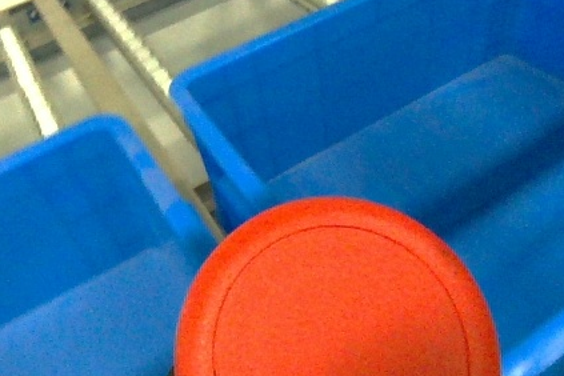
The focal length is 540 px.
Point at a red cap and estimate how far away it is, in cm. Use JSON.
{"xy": [339, 358], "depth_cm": 6.0}
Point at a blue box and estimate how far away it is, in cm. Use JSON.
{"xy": [466, 95], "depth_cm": 60.5}
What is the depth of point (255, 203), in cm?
33.4
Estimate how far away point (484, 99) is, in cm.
59.8
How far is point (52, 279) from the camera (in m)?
0.48
